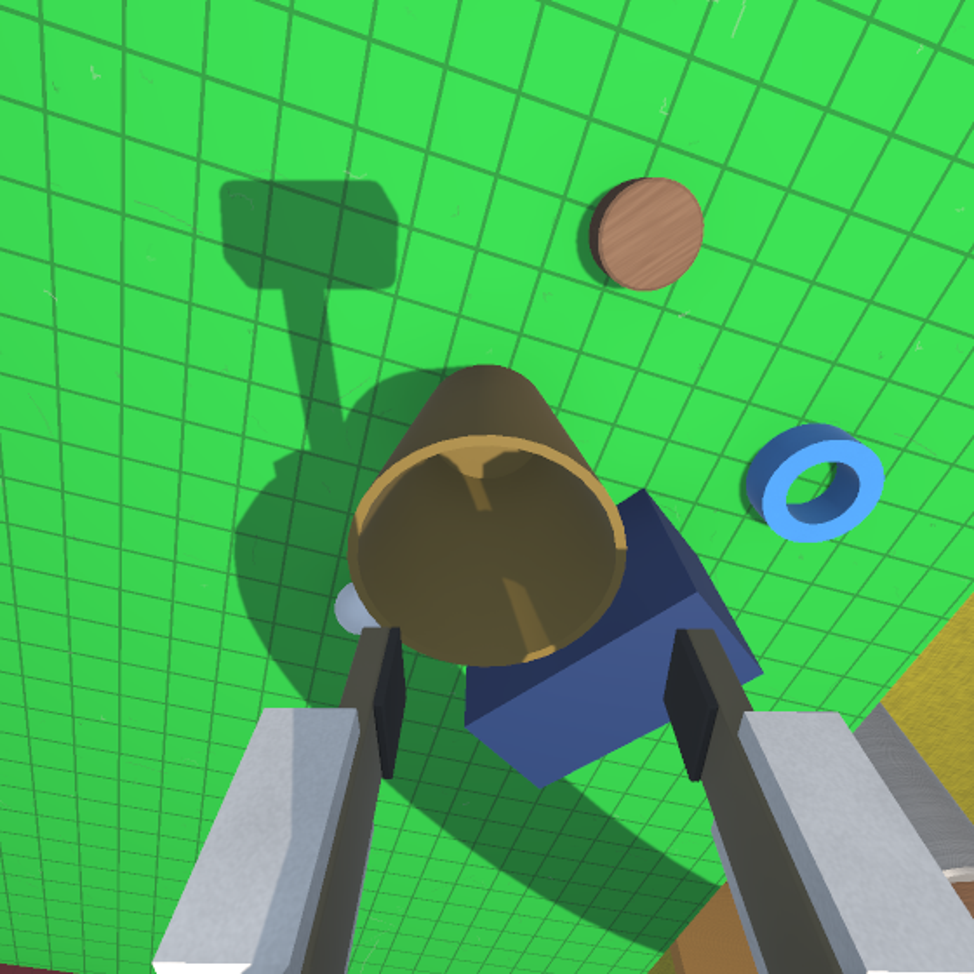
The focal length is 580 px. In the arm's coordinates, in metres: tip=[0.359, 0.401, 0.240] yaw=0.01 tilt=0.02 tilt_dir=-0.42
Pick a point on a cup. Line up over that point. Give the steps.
Cup: pixel (487, 527)
Spot straight below the gripper: (511, 432)
Offset right in the image ~ -0.011 m
Offset up in the image ~ -0.028 m
Image right, in the arm's axes = (cos(yaw), sin(yaw)) = (cos(0.01), sin(0.01)) = (1.000, 0.010)
Image up, in the arm's axes = (-sin(yaw), cos(yaw)) = (-0.010, 1.000)
Move = offset right * image right + offset up * image up = -0.011 * (1.000, 0.010) + (-0.028) * (-0.010, 1.000) = (-0.011, -0.028) m
Target = tip + move = (0.359, 0.401) + (-0.011, -0.028) = (0.348, 0.373) m
Distance to move = sqrt((-0.011)**2 + (-0.028)**2) = 0.030 m
Already lined up (within 0.02 m)? 0.030 >= 0.02, so no
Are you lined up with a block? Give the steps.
Block: pixel (607, 663)
Spot straight below the gripper: (511, 432)
Offset right in the image ~ 0.035 m
Offset up in the image ~ -0.065 m
Image right, in the arm's axes = (cos(yaw), sin(yaw)) = (cos(0.01), sin(0.01)) = (1.000, 0.010)
Image up, in the arm's axes = (-sin(yaw), cos(yaw)) = (-0.010, 1.000)
Move = offset right * image right + offset up * image up = 0.035 * (1.000, 0.010) + (-0.065) * (-0.010, 1.000) = (0.036, -0.065) m
Target = tip + move = (0.359, 0.401) + (0.036, -0.065) = (0.395, 0.336) m
Distance to move = sqrt(0.036**2 + (-0.065)**2) = 0.074 m
Lined up (within 0.02 m)? 0.074 >= 0.02, so no
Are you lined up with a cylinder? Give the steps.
Cylinder: pixel (646, 233)
Spot straight below the gripper: (511, 432)
Offset right in the image ~ 0.046 m
Offset up in the image ~ 0.084 m
Image right, in the arm's axes = (cos(yaw), sin(yaw)) = (cos(0.01), sin(0.01)) = (1.000, 0.010)
Image up, in the arm's axes = (-sin(yaw), cos(yaw)) = (-0.010, 1.000)
Move = offset right * image right + offset up * image up = 0.046 * (1.000, 0.010) + 0.084 * (-0.010, 1.000) = (0.045, 0.084) m
Target = tip + move = (0.359, 0.401) + (0.045, 0.084) = (0.404, 0.485) m
Distance to move = sqrt(0.045**2 + 0.084**2) = 0.095 m
Lined up (within 0.02 m)? 0.095 >= 0.02, so no
